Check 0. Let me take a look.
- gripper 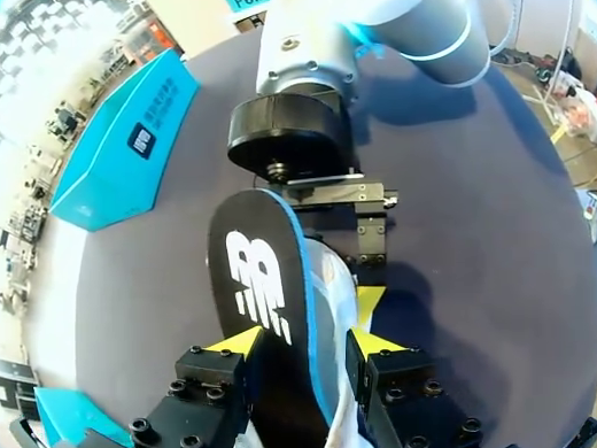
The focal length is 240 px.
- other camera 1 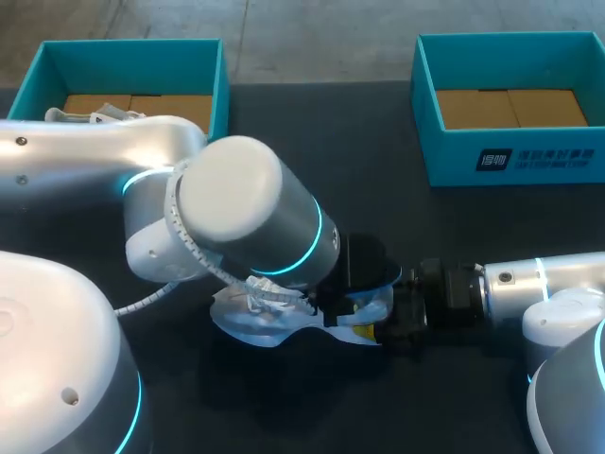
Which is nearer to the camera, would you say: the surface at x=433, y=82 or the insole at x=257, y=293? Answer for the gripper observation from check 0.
insole at x=257, y=293
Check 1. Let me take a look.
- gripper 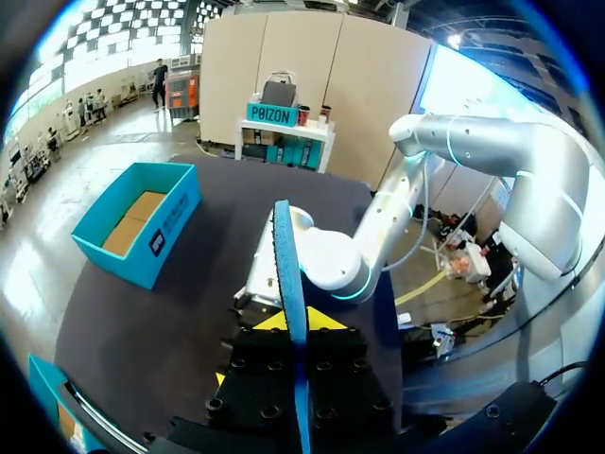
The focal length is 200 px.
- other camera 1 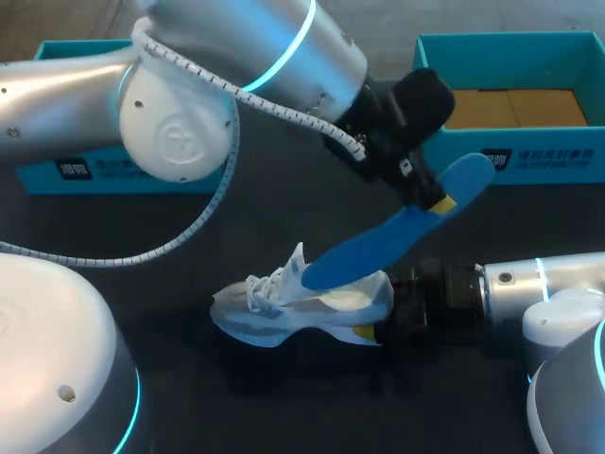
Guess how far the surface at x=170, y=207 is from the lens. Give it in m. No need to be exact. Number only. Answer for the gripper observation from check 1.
0.45
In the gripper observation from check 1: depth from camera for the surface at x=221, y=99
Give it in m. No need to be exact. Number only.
1.92
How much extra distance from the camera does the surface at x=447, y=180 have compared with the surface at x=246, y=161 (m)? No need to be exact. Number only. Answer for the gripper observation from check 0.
0.08
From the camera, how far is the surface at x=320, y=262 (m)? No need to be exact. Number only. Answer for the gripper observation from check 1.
0.32
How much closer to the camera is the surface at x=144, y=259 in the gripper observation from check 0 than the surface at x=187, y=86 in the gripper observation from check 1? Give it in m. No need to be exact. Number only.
2.26
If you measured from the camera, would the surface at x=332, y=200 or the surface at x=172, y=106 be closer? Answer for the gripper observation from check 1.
surface at x=332, y=200
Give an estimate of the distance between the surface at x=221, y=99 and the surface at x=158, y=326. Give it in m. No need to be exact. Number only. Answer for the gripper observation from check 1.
2.51
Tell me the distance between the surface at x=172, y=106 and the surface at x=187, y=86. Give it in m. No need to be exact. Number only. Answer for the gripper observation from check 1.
0.56
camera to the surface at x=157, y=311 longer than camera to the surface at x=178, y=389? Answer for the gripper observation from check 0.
Yep.
